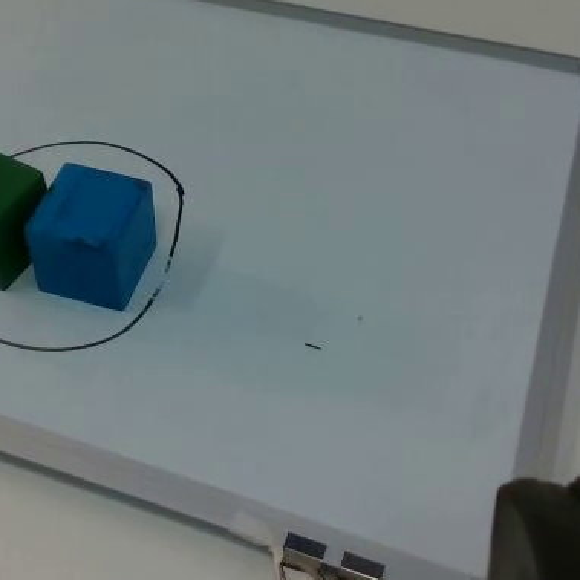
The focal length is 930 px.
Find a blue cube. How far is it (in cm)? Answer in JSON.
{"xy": [92, 227], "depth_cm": 45.1}
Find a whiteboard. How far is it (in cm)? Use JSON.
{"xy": [334, 364], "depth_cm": 46.0}
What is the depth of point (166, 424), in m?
0.439
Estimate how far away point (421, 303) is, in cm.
48.5
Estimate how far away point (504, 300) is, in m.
0.486
